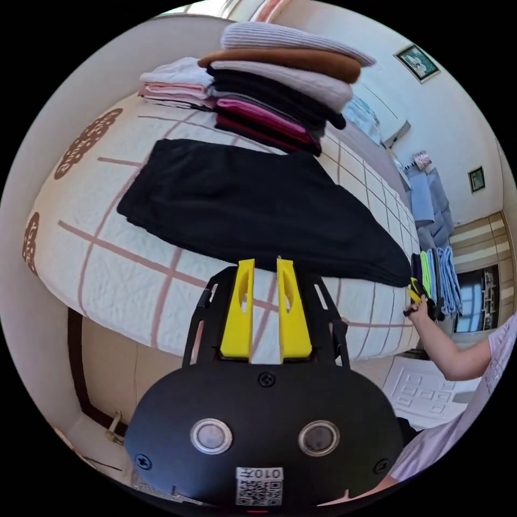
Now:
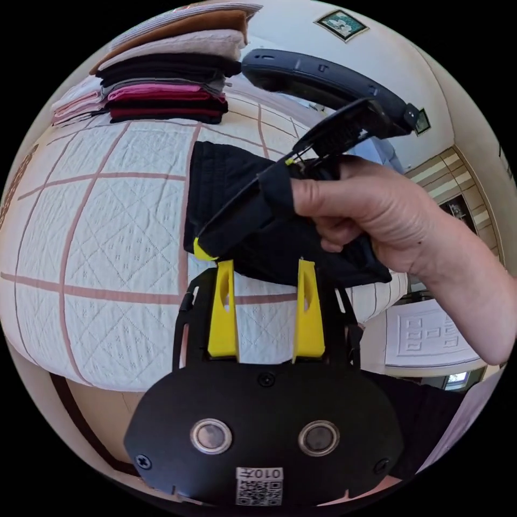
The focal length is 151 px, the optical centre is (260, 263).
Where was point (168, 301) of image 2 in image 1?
[259, 304]
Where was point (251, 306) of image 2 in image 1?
hidden
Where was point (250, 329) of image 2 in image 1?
hidden
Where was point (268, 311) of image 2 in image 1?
hidden
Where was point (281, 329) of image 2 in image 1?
hidden
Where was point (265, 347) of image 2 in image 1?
hidden
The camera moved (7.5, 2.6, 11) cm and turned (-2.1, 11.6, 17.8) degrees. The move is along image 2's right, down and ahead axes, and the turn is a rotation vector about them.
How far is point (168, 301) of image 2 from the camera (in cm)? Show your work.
Match in image 1: (259, 304)
Lens distortion: too large to triangulate
Depth by eye: about 15.5 cm
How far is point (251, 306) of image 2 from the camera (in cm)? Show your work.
Match in image 1: hidden, so can't triangulate
Depth by eye: about 20.5 cm
